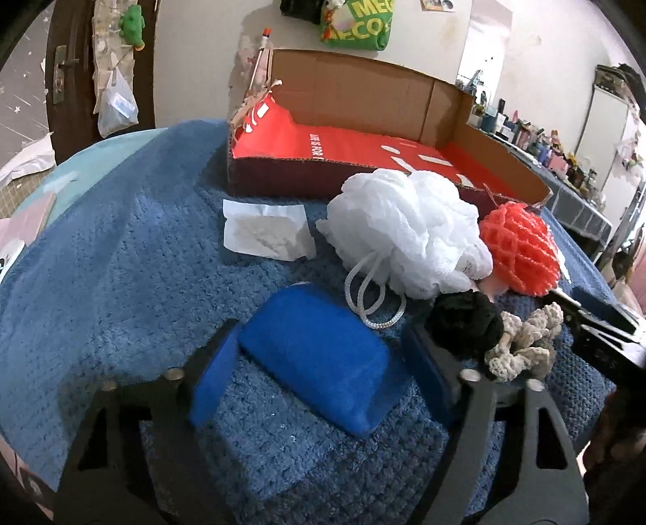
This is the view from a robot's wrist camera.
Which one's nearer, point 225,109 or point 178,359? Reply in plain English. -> I'd say point 178,359.
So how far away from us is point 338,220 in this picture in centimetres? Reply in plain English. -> About 12.7 centimetres from the camera.
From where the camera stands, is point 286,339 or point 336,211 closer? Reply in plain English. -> Point 286,339, by the look of it.
